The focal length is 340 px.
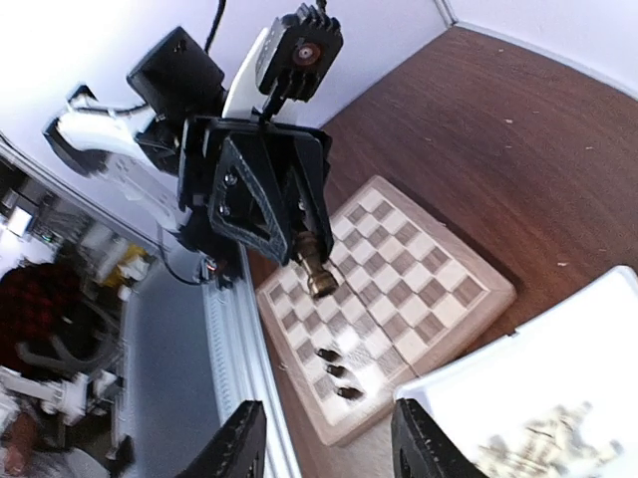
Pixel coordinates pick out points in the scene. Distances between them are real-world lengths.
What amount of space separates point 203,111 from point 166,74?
0.042 meters

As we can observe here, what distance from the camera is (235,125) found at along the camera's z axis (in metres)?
0.195

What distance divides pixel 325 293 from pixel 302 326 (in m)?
0.329

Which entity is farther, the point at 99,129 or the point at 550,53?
the point at 550,53

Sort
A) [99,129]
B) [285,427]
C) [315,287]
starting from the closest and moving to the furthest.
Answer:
1. [315,287]
2. [99,129]
3. [285,427]

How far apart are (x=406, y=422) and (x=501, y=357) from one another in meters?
0.293

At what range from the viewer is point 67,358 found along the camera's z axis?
109.4 centimetres

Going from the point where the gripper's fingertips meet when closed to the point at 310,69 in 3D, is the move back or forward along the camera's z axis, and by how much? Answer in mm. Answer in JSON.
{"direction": "forward", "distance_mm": 80}

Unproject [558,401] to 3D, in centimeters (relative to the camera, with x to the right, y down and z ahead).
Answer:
(23.1, 16.3, 25.0)

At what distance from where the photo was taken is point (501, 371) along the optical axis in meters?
0.303

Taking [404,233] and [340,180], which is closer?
[404,233]

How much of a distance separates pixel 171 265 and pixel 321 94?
595 millimetres

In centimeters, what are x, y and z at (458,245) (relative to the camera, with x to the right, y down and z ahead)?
(16.2, 1.1, 38.8)

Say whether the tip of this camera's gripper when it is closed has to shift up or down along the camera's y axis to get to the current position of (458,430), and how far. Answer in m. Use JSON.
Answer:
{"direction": "down", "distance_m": 0.151}

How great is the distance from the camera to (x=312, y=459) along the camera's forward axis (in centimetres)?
37.5

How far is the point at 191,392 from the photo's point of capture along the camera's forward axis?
56.7cm

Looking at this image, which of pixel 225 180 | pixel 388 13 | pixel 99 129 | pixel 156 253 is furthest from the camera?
pixel 156 253

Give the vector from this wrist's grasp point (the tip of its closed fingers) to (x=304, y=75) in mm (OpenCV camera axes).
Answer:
(-13, -145, 82)

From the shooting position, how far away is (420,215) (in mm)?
443

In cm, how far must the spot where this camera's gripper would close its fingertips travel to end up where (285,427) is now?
40.0

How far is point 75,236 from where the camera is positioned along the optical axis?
40.57 inches

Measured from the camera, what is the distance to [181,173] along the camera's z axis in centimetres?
19.7

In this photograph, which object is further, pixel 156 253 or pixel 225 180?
pixel 156 253

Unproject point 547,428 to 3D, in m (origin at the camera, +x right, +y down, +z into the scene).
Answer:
(0.212, 0.183, 0.236)

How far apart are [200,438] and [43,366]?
3.466 ft

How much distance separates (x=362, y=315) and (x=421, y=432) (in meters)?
0.353

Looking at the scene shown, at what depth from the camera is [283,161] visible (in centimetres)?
20.6
